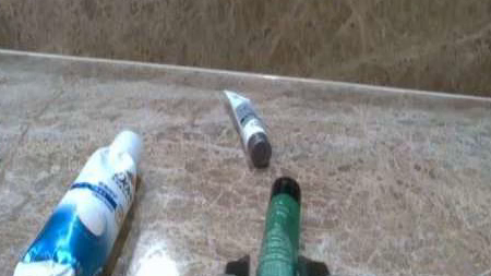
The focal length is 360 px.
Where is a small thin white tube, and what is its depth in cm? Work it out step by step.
Position in the image: (248, 126)
Opposite edges: (238, 132), (262, 121)
Size in pixels = sqrt((262 - 238)**2 + (132 - 121)**2) = 26 px
Actual size ~ 2.5 cm
Depth = focal length * actual size / size in pixels = 360 * 2.5 / 26 = 34.6 cm
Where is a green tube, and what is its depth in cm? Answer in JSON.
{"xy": [276, 246], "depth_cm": 22.3}
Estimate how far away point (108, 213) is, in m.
0.23
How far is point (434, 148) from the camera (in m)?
0.38
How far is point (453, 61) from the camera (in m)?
0.46
